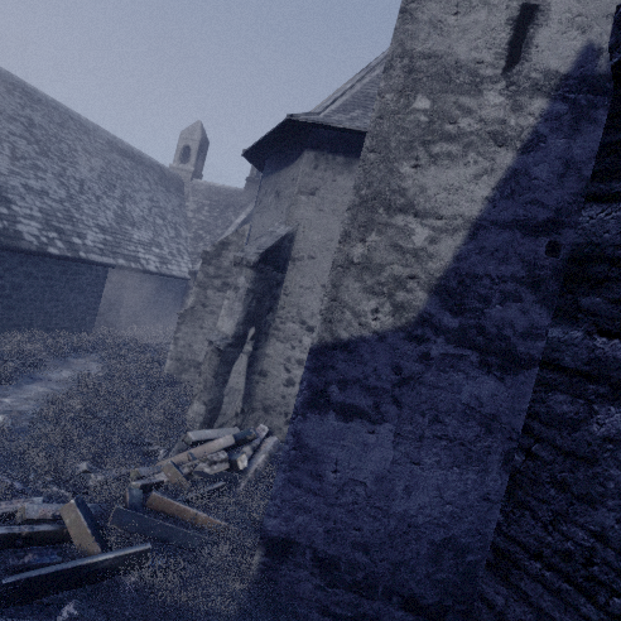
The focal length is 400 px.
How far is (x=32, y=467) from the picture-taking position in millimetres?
5717

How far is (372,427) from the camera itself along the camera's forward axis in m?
4.50

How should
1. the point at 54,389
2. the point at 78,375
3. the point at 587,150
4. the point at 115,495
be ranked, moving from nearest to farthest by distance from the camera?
the point at 587,150 → the point at 115,495 → the point at 54,389 → the point at 78,375

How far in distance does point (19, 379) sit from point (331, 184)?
855 centimetres

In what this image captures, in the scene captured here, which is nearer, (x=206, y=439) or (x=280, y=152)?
(x=206, y=439)

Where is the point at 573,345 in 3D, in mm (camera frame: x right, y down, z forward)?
(870, 114, 1305)

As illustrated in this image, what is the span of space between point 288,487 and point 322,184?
6.56 m

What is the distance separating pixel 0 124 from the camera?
1406cm

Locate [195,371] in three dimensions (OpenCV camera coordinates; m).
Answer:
(-3.36, 1.78, 11.99)

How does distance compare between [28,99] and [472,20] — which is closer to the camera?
[472,20]

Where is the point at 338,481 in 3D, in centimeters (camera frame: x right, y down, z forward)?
(33, 192, 457)

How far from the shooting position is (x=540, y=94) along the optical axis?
4199 millimetres

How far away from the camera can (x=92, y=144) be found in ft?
63.0

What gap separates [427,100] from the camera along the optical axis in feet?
14.7

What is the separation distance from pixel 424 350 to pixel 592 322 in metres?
3.17

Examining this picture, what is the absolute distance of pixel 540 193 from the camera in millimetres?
4167

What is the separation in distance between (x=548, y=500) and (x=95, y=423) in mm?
8642

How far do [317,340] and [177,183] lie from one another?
2478 cm

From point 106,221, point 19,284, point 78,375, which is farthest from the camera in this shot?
point 106,221

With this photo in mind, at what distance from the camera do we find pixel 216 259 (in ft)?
38.8

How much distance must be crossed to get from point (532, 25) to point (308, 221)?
18.2 feet

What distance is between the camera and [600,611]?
111 centimetres

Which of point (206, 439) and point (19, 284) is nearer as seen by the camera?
point (206, 439)
